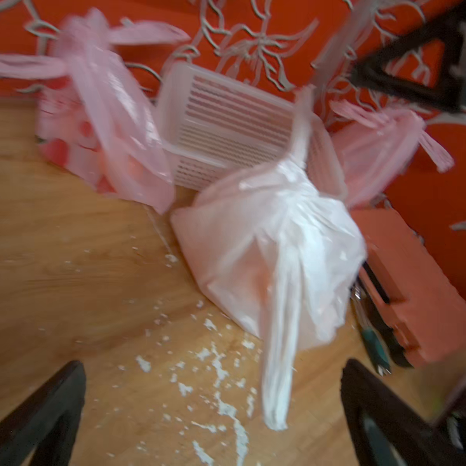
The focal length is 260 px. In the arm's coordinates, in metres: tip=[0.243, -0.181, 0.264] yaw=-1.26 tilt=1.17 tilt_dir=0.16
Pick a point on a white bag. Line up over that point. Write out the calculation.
White bag: at (272, 241)
Going straight down, the gripper lands at: (138, 423)
Error right in the picture ≈ 0.092 m
Error up in the picture ≈ 0.132 m
Picture right, in the arm's axes = (cos(yaw), sin(yaw)) = (cos(-1.26), sin(-1.26)) = (0.306, -0.952)
Picture up, in the arm's axes = (-sin(yaw), cos(yaw)) = (0.952, 0.306)
Move = error right × picture right + error up × picture up = 0.092 × (0.306, -0.952) + 0.132 × (0.952, 0.306) = (0.154, -0.047) m
New position = tip + move = (0.243, -0.181) + (0.154, -0.047) = (0.397, -0.228) m
Length of the move = √(0.154² + (-0.047)²) = 0.161 m
Lined up to begin with (within 0.02 m)? 0.161 ≥ 0.02, so no
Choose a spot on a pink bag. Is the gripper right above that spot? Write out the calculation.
Pink bag: at (96, 130)
Going straight down, the gripper lands at: (138, 423)
Error right in the picture ≈ -0.109 m
Error up in the picture ≈ 0.263 m
Picture right, in the arm's axes = (cos(yaw), sin(yaw)) = (cos(-1.26), sin(-1.26)) = (0.306, -0.952)
Picture up, in the arm's axes = (-sin(yaw), cos(yaw)) = (0.952, 0.306)
Move = error right × picture right + error up × picture up = -0.109 × (0.306, -0.952) + 0.263 × (0.952, 0.306) = (0.217, 0.184) m
New position = tip + move = (0.243, -0.181) + (0.217, 0.184) = (0.460, 0.003) m
Length of the move = √(0.217² + 0.184²) = 0.285 m
Lined up (within 0.02 m)? 0.285 ≥ 0.02, so no
